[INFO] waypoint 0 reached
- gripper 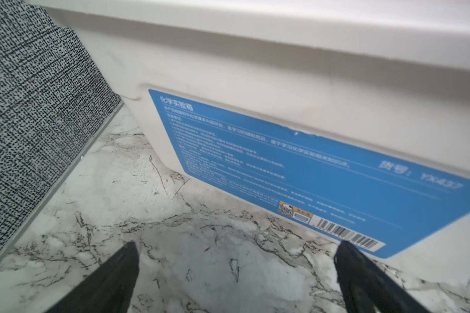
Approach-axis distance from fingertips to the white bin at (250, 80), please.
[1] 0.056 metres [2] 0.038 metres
2
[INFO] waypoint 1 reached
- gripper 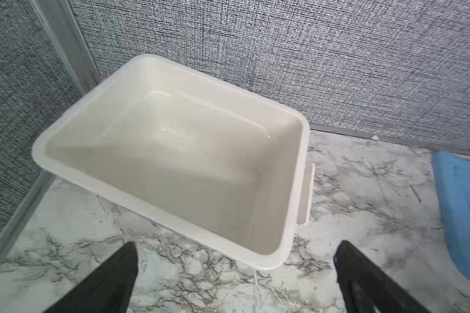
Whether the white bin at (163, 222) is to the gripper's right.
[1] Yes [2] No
2
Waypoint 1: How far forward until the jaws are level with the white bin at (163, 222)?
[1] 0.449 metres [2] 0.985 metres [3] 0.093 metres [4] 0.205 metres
3
